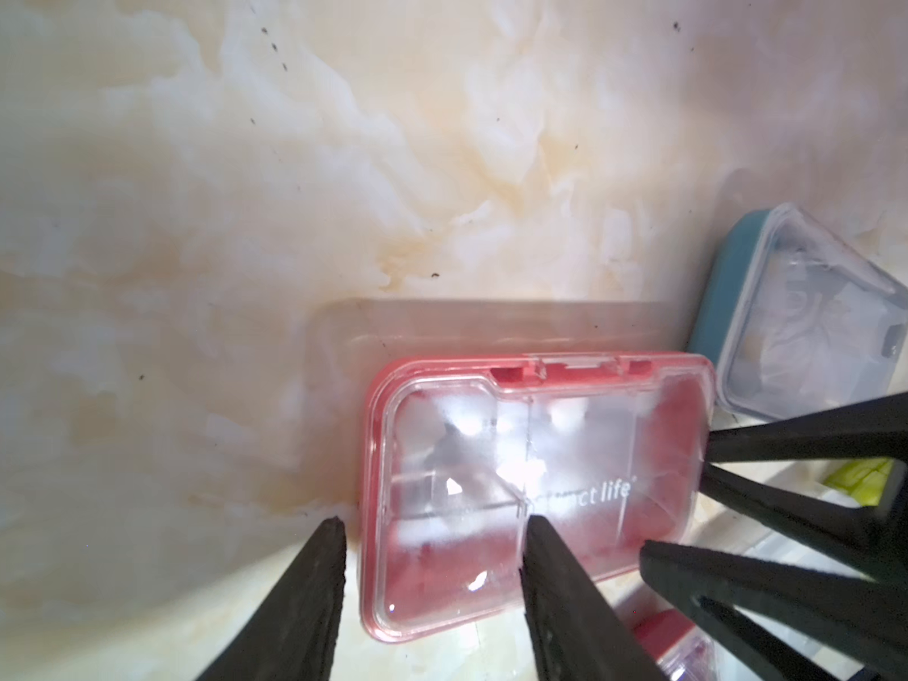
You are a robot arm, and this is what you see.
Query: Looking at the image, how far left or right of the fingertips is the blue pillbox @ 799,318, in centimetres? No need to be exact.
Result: 16 cm to the right
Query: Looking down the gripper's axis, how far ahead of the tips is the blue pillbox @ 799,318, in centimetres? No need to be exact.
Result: 8 cm
